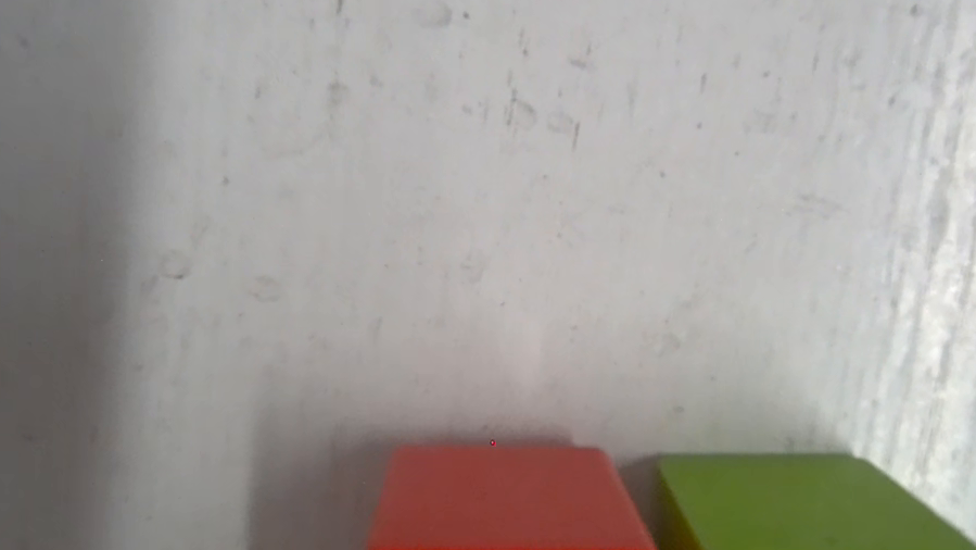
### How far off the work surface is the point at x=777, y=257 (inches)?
0.0

